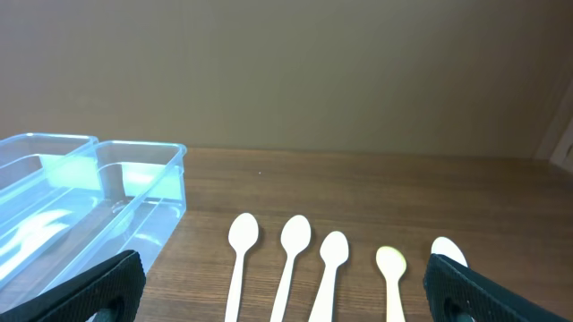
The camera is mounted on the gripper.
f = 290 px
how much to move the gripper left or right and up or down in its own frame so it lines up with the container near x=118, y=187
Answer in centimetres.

25.5 to the left, 15.0 down

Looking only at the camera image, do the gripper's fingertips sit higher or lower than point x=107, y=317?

higher

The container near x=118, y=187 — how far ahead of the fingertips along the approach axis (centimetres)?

31.0

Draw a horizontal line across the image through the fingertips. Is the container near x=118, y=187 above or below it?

above

